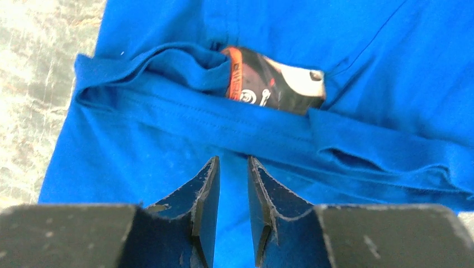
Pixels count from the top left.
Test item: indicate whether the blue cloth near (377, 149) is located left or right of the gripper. Right
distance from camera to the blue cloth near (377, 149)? 5.1 in
